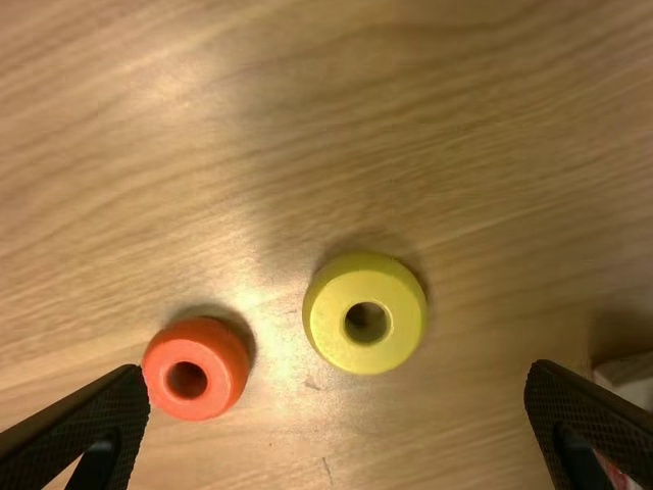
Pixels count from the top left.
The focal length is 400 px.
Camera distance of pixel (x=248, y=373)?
approximately 17.9 centimetres
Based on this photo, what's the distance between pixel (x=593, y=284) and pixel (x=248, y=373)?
approximately 15.2 centimetres
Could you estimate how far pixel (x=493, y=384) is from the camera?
approximately 17.5 centimetres
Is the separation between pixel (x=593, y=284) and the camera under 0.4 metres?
yep
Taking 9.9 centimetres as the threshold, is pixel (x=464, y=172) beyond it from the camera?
yep
